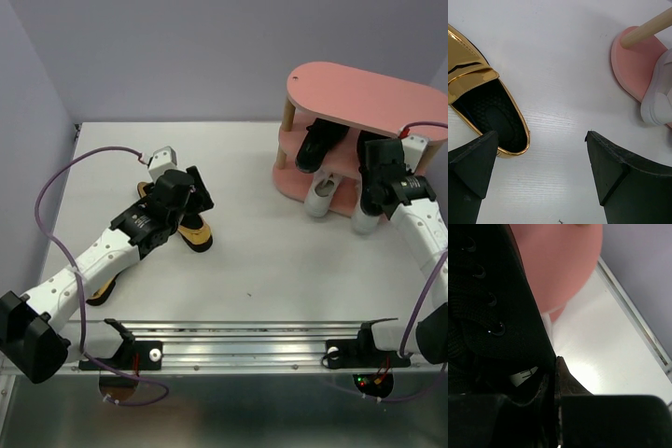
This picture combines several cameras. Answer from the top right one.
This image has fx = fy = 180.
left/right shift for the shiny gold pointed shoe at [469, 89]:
Left by 9.5 cm.
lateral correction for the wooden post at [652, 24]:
Right.
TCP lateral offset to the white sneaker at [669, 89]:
Right by 26.9 cm.
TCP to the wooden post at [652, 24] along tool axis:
27.1 cm.
